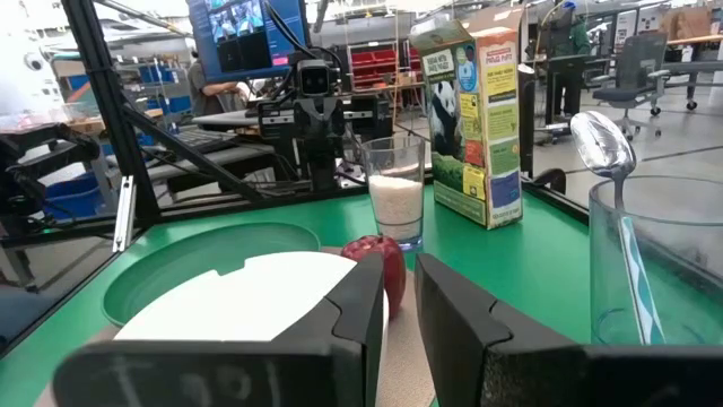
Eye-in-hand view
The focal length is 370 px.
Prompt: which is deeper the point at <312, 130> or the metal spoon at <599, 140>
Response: The point at <312, 130>

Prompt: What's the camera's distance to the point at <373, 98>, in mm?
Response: 587 mm

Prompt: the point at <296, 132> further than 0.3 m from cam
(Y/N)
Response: Y

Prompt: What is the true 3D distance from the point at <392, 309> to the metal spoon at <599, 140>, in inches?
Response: 9.2 in

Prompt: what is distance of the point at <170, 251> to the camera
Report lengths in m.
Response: 0.524 m

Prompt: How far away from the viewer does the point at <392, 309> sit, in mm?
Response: 373 mm

